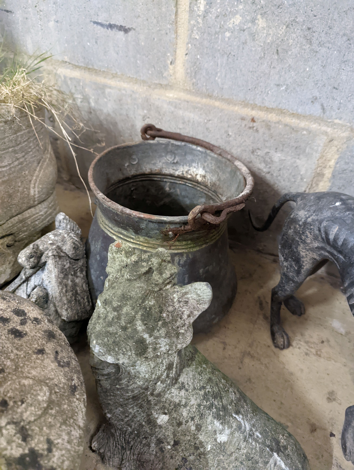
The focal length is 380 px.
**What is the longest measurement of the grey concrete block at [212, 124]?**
About 41.7 cm.

